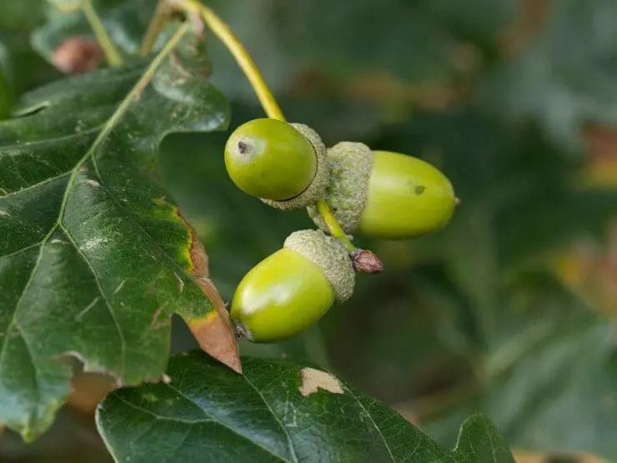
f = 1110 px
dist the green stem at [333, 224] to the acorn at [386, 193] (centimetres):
1.4
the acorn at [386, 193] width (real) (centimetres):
1.7
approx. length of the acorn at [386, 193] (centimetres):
2.6
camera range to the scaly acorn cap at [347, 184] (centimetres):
22.3
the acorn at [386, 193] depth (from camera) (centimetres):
22.5
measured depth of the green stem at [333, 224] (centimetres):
21.9
